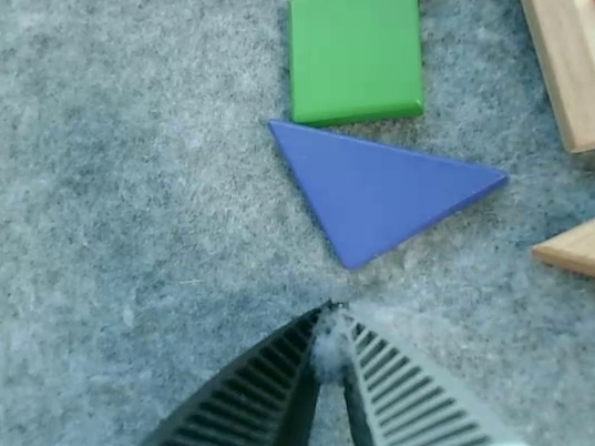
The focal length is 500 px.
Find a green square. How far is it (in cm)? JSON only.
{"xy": [355, 37], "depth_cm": 13.1}
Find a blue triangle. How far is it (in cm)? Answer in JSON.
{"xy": [375, 194], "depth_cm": 12.7}
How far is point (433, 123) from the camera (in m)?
0.13
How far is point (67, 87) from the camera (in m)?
0.16
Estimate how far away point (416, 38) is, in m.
0.13
